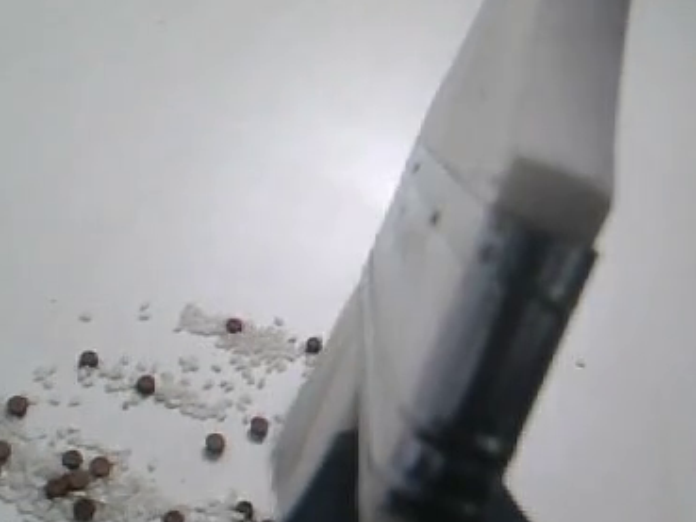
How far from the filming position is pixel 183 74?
547 mm

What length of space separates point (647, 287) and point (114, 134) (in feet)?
0.96

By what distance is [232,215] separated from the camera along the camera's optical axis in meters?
0.47

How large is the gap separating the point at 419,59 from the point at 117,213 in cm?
25.8

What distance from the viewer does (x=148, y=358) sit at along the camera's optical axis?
1.275ft

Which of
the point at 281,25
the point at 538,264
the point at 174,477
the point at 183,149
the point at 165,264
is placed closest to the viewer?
the point at 538,264

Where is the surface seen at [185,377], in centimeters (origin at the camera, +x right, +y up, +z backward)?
(-6.6, -4.8, -38.5)

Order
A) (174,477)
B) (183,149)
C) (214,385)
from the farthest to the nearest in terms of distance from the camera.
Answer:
1. (183,149)
2. (214,385)
3. (174,477)

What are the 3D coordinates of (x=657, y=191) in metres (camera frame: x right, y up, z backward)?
(0.190, 0.043, -0.561)

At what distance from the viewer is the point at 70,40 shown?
54.7 centimetres

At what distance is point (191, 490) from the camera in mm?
348

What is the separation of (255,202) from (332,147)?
7.1cm

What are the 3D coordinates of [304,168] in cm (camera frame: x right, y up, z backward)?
(-2.3, 5.0, -50.5)

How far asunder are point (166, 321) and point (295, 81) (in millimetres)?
215

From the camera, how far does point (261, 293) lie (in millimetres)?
430

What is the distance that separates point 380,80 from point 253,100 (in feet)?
0.30

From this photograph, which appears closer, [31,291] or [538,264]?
[538,264]

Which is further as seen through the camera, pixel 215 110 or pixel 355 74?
pixel 355 74

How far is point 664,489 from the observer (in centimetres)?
39.3

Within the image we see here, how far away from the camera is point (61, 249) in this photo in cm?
42.5

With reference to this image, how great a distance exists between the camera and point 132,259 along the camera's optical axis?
0.43 meters

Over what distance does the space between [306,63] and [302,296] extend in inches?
8.15

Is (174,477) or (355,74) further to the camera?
(355,74)
